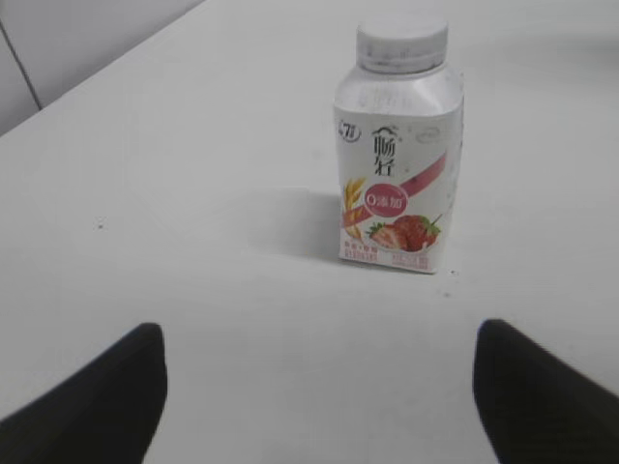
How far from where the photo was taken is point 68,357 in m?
0.234

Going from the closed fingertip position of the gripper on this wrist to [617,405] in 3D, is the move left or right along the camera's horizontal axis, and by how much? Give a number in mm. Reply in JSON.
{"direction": "right", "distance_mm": 49}

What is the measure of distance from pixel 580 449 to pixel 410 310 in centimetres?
15.7

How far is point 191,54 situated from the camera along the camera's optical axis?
1.840 feet

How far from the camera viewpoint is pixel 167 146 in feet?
1.274

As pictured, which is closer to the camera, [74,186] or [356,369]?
[356,369]

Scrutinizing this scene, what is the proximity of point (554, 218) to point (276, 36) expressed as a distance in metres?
0.424

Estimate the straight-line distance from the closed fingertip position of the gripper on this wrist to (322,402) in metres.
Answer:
0.092

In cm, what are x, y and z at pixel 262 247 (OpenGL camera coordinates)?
(-2.8, -1.9, -28.0)

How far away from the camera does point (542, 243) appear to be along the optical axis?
0.261 m

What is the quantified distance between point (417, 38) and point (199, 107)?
0.290 meters

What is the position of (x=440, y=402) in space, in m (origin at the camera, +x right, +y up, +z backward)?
(0.054, -0.076, -0.196)

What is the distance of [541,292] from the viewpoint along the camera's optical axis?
0.234m

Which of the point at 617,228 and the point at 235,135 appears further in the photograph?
the point at 235,135

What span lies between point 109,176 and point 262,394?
0.228m

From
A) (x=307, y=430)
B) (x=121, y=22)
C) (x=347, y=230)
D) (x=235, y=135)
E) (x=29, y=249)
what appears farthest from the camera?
(x=121, y=22)

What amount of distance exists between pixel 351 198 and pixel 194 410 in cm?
11.8

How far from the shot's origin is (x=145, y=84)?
1.634ft

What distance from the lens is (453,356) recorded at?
21.2 cm

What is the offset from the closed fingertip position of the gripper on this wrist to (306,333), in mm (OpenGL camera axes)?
(-4, -21, -109)

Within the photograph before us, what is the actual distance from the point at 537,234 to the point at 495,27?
14.01 inches

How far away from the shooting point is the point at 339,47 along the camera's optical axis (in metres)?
0.534

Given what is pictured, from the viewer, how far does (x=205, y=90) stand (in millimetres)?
472

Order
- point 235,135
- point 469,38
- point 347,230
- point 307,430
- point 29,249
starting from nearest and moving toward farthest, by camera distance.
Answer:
point 307,430 → point 347,230 → point 29,249 → point 235,135 → point 469,38

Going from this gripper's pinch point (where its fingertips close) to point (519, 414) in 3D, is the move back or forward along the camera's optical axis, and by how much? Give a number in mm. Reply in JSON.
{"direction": "back", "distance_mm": 23}

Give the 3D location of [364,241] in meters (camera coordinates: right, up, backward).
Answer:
(0.028, -0.013, -0.246)

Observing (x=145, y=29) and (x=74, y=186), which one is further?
(x=145, y=29)
